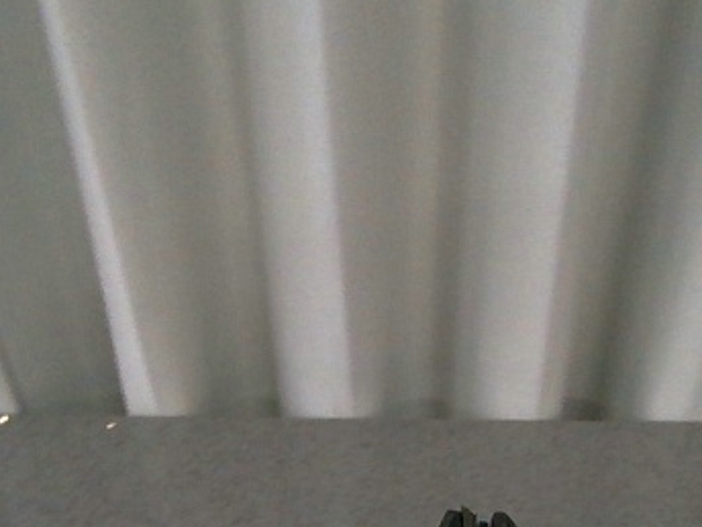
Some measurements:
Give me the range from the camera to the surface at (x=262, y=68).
50.6 centimetres

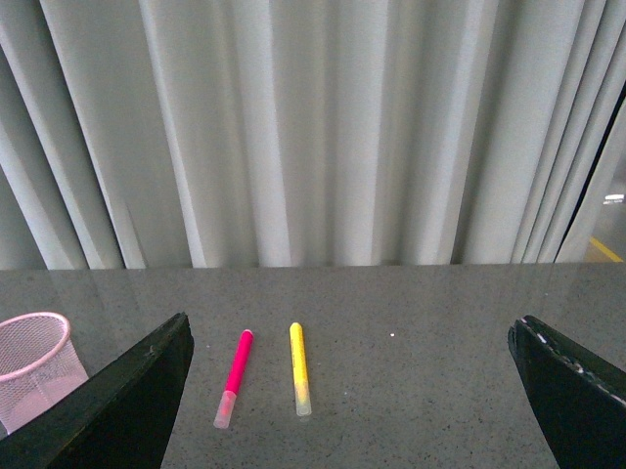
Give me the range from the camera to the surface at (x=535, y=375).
8.9 centimetres

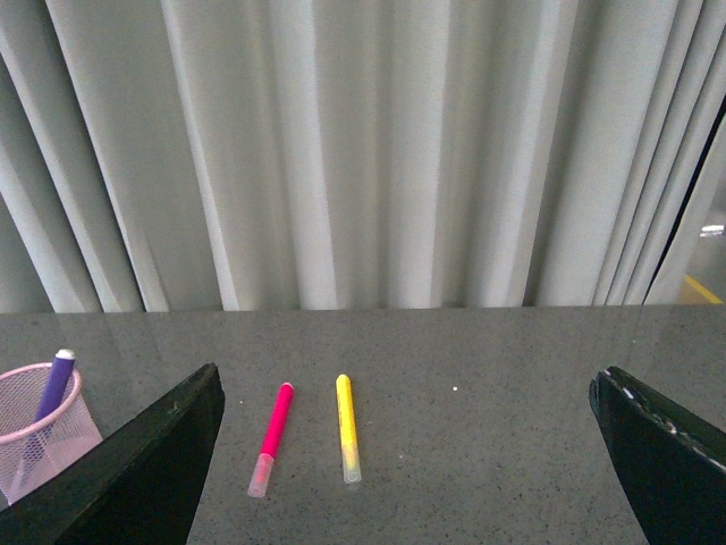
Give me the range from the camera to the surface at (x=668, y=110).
51.5 centimetres

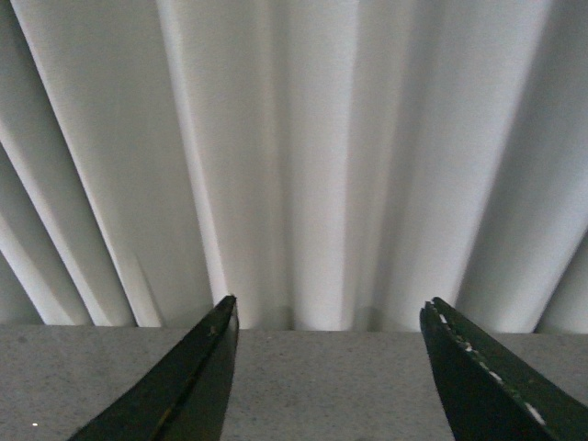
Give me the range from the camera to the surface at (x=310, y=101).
34.3 centimetres

